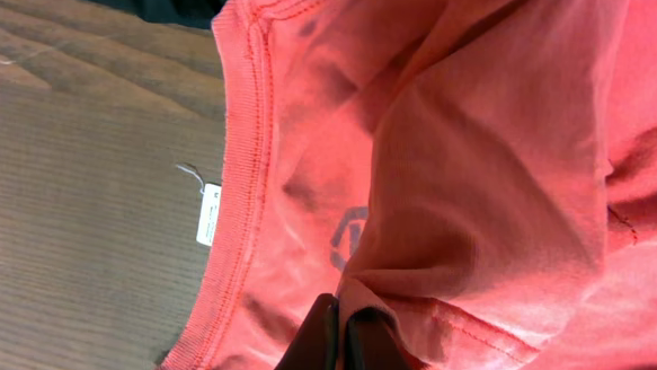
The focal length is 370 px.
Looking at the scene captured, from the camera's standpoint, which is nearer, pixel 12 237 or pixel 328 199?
pixel 328 199

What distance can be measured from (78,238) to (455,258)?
7.76 inches

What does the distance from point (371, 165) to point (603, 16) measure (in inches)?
4.24

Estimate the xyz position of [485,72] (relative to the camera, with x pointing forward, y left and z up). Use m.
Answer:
(0.141, -0.062, 0.044)

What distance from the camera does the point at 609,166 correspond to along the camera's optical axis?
152mm

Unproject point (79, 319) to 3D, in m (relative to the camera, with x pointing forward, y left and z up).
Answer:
(0.215, 0.143, -0.077)

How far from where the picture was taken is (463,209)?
13.9 centimetres

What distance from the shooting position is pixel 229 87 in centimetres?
17.4

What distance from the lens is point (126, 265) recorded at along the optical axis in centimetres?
20.4

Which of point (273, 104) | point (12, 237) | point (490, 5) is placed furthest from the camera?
point (12, 237)

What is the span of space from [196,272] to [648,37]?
23.4cm

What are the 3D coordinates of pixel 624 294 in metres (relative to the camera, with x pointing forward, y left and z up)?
(0.168, -0.142, -0.053)

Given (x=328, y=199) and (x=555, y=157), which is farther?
(x=328, y=199)

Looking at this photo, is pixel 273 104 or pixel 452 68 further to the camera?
pixel 273 104

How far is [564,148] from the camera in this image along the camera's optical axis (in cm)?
14.6

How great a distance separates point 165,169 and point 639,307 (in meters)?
0.243

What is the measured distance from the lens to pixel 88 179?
19.7 centimetres

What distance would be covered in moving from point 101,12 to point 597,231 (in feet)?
0.821

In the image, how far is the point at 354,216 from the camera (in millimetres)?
176

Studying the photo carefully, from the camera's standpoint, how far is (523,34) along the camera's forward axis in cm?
13.9

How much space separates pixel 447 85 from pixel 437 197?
0.045 meters

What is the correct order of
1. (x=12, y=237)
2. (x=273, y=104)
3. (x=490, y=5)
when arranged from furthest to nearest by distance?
(x=12, y=237) → (x=273, y=104) → (x=490, y=5)

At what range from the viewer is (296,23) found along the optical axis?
155mm
